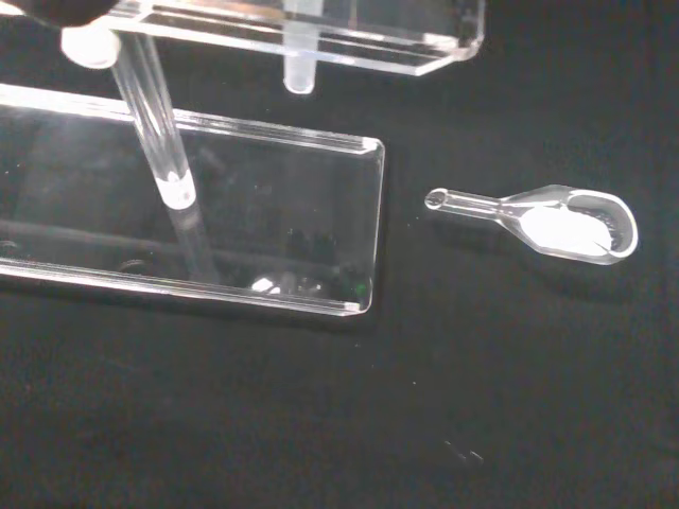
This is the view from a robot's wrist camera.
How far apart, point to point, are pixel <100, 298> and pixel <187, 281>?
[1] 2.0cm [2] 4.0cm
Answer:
2
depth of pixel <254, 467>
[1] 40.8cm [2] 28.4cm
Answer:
2
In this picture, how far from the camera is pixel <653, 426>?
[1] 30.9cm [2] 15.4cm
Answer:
1
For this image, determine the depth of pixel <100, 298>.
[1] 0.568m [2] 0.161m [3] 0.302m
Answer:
3
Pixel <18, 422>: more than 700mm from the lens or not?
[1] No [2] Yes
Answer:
1
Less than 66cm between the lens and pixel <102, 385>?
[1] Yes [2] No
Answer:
1
